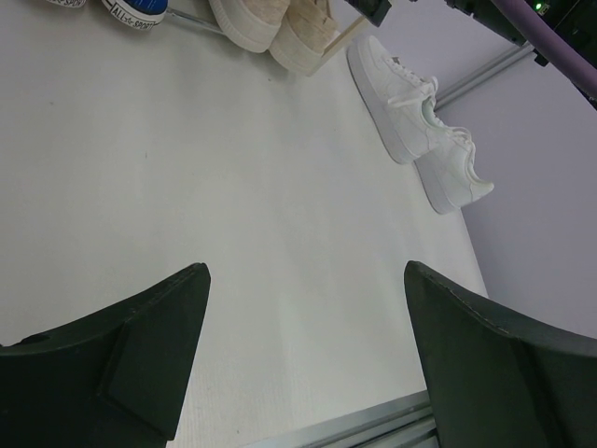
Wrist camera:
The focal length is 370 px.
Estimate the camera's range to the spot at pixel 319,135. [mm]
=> 574 mm.
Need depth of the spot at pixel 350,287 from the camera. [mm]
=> 494 mm.
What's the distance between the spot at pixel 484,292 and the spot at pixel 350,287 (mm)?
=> 468 mm.
